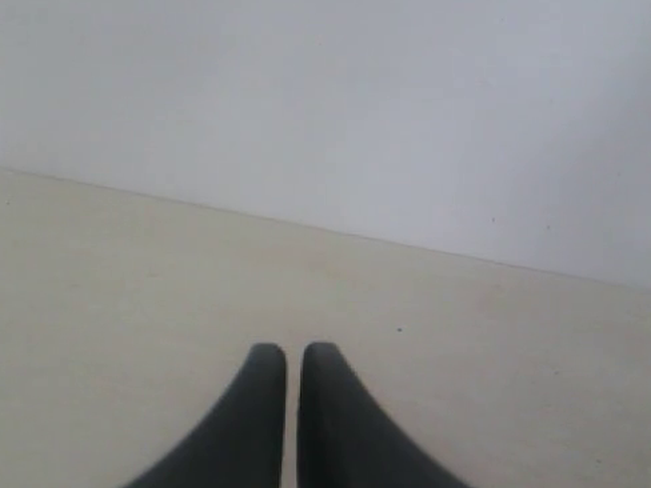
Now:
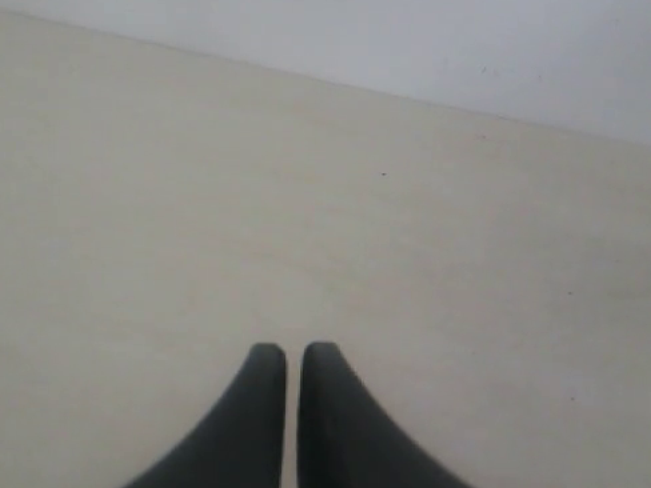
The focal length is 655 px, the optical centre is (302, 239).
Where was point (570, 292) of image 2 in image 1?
[605, 466]
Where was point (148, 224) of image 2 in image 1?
[173, 397]
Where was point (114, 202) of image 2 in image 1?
[140, 373]
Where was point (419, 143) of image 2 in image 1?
[440, 300]
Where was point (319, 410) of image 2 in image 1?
on the gripper
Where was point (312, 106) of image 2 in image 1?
[334, 263]
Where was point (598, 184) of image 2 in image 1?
[624, 342]
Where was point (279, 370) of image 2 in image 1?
on the gripper
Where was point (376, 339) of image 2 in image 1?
out of view
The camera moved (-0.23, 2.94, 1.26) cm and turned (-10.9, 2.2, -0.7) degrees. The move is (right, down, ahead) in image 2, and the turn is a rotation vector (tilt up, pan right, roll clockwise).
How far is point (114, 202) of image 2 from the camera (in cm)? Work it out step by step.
Match in image 1: (140, 373)
Lens distortion: small
With the camera's turn undone = (140, 373) rotated by (10.9, -2.2, 0.7) degrees = (116, 245)
Disparity in y = 245 - 202 = 43 px
Pixels from centre = 245 - 239 = 6 px
Depth = (focal length · move down - pixels from centre · move ahead) / disparity = (655 · 2.94 - 6 · 1.26) / 43 = (1925.7 - 7.56) / 43 = 1918.14 / 43 = 44.6 cm
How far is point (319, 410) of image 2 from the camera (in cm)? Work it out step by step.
Match in image 1: it moves with the camera, so can't triangulate
Depth by eye ≈ 9.1 cm
